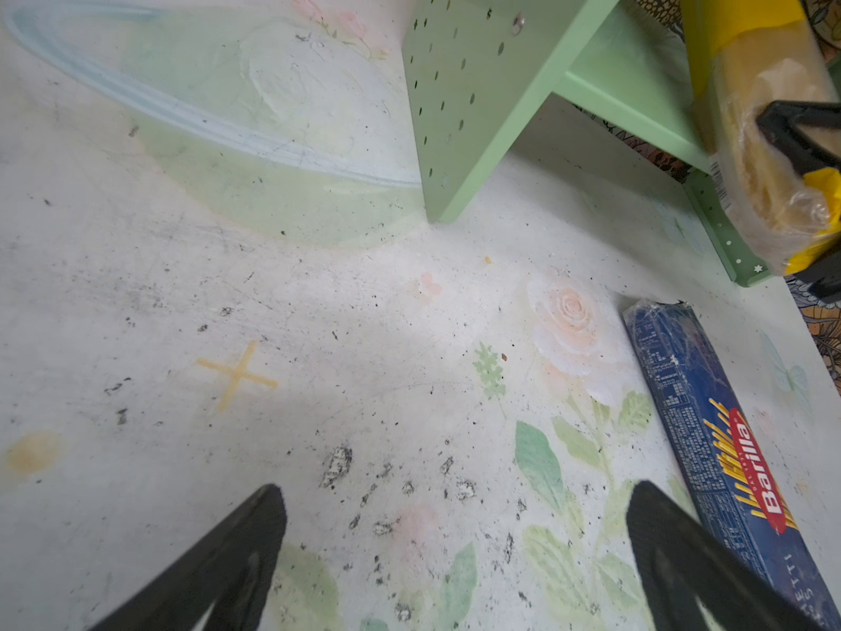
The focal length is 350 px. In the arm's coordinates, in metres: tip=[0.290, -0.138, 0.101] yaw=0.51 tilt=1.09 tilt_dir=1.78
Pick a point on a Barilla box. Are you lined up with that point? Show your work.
Barilla box: at (742, 511)
Going straight down, the gripper lands at: (358, 521)
Offset right in the image ≈ 0.264 m
Offset up in the image ≈ 0.006 m
Image right, in the arm's axes = (cos(yaw), sin(yaw)) = (cos(0.51), sin(0.51)) = (0.873, 0.488)
Image up, in the arm's axes = (-sin(yaw), cos(yaw)) = (-0.488, 0.873)
Move = offset right × image right + offset up × image up = 0.264 × (0.873, 0.488) + 0.006 × (-0.488, 0.873) = (0.228, 0.134) m
New position = tip + move = (0.290, -0.138) + (0.228, 0.134) = (0.518, -0.004) m
Distance to move = √(0.228² + 0.134²) = 0.264 m
Lined up (within 0.02 m)? 0.264 ≥ 0.02, so no
